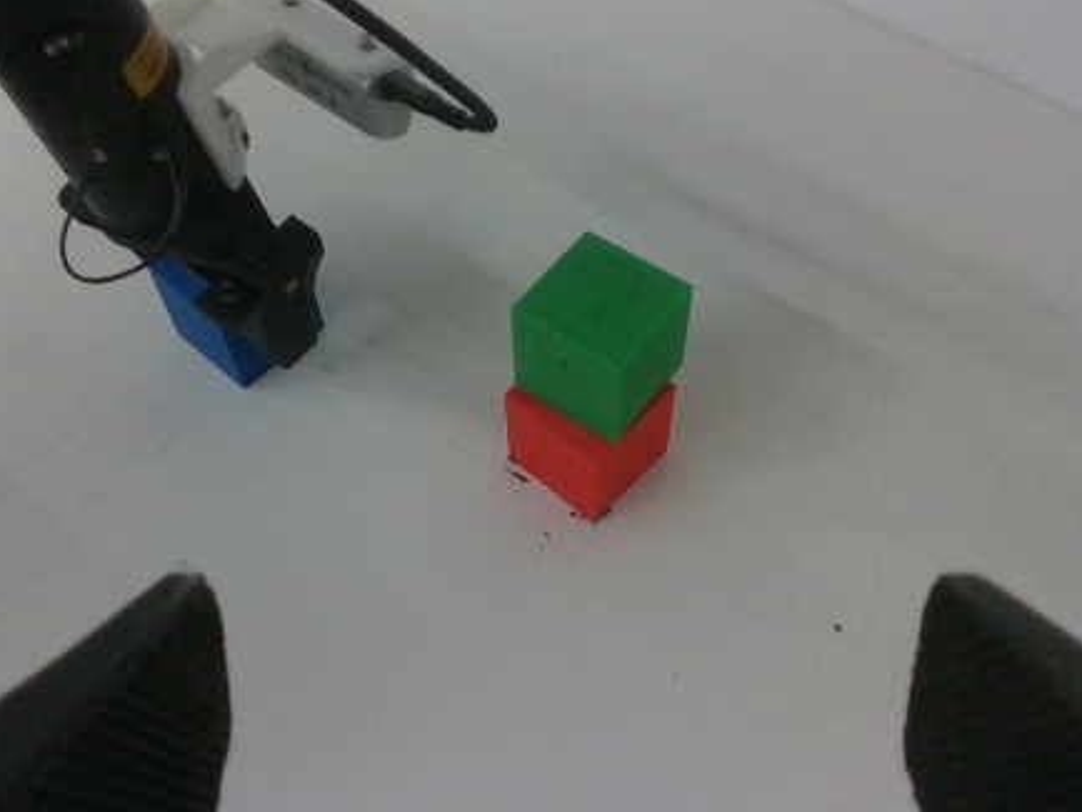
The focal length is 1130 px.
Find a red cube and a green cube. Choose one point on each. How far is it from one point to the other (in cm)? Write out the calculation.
Red cube: at (588, 465), depth ≈ 44.8 cm
Green cube: at (603, 311), depth ≈ 41.0 cm
Difference across the image ≈ 6.0 cm
Depth difference = 44.8 - 41.0 = 3.8 cm
Distance = √(difference across the image² + depth difference²) = √(6.0² + 3.8²) = 7.1 cm
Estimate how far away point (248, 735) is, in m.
0.433
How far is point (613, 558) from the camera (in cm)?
46.8
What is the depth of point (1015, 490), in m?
0.483
